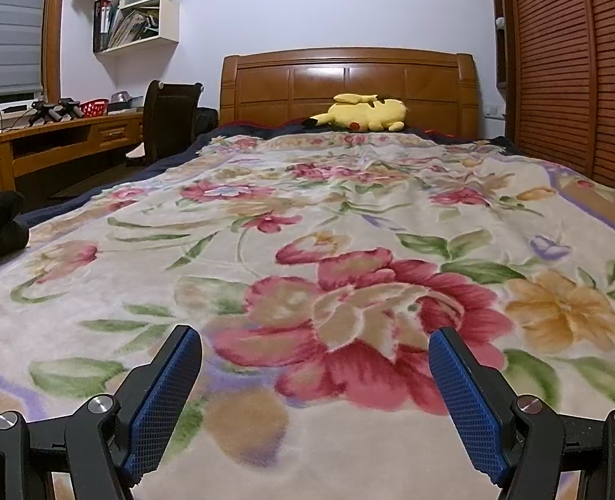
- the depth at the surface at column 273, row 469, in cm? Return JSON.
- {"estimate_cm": 20.0}
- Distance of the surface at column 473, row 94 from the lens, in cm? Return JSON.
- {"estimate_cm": 178.9}
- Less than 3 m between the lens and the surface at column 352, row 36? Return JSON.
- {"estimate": true}
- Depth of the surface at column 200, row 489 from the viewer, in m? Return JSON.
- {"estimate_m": 0.183}
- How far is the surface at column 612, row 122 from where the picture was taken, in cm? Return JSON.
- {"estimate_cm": 79.2}
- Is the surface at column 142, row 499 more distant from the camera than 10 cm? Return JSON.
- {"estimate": true}
